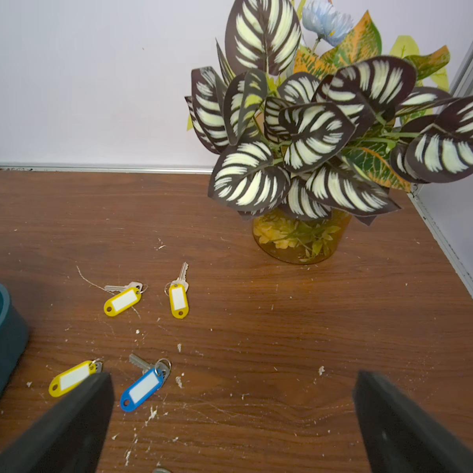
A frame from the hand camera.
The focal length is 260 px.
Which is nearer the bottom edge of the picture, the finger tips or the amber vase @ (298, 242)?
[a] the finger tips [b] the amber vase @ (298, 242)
[a] the finger tips
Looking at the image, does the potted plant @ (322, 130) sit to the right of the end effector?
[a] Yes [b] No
[a] Yes
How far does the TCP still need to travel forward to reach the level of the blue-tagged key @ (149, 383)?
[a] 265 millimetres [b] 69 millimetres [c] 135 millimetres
[c] 135 millimetres
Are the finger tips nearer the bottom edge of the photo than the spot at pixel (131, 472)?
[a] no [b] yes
[a] no
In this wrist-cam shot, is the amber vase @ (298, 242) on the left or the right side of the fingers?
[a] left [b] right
[b] right
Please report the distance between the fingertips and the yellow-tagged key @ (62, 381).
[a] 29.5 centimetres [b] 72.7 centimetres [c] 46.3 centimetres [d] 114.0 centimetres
[a] 29.5 centimetres
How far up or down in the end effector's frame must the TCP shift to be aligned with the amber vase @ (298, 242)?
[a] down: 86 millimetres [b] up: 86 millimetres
[a] down: 86 millimetres
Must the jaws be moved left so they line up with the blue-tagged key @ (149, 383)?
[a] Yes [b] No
[a] Yes
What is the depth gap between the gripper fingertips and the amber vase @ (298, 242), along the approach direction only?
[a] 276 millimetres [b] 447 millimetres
[a] 276 millimetres
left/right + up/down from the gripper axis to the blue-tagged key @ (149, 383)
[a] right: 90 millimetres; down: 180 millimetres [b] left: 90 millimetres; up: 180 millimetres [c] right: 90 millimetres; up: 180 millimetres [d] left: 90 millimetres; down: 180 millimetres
[d] left: 90 millimetres; down: 180 millimetres
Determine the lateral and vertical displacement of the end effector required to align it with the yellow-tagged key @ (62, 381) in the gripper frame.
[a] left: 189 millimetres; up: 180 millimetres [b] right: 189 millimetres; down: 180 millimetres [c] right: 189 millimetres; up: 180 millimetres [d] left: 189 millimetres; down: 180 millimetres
[d] left: 189 millimetres; down: 180 millimetres
